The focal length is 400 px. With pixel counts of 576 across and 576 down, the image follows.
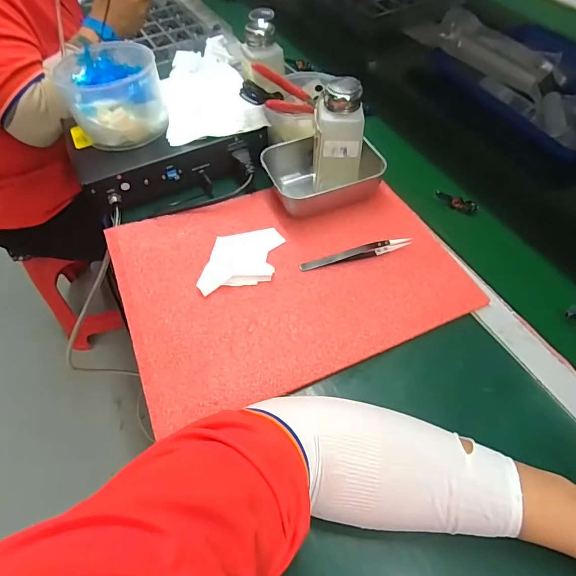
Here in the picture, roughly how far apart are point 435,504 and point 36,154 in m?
0.77

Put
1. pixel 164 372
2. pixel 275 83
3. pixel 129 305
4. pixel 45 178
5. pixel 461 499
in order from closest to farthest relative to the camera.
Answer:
pixel 461 499 < pixel 164 372 < pixel 129 305 < pixel 275 83 < pixel 45 178

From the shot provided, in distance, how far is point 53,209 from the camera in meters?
0.75

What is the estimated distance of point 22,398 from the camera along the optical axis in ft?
3.65

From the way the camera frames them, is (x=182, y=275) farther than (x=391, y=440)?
Yes

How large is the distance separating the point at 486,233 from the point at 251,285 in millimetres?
315

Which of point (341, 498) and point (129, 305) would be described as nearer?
point (341, 498)

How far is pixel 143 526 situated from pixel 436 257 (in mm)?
385

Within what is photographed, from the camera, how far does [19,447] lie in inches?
41.95

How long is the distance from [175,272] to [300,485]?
0.28 m

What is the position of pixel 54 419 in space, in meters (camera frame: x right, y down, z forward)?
(-0.654, 0.367, 1.121)

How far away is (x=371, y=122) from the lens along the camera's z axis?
0.62 m

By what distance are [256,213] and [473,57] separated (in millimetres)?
480

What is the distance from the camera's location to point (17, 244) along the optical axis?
2.841ft

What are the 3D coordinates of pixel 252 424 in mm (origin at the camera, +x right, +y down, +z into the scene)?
(-23, 88, 256)

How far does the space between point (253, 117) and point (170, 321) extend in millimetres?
275

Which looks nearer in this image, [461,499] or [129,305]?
[461,499]

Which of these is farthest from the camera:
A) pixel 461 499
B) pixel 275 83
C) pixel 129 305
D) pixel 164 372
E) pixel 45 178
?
pixel 45 178

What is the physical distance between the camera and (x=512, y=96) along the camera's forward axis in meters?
0.60

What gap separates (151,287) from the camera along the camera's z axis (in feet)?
1.42

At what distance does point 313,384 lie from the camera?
368 mm

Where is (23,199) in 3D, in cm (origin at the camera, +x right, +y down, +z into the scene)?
(-48.7, -16.3, 73.8)

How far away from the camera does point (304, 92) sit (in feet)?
1.79
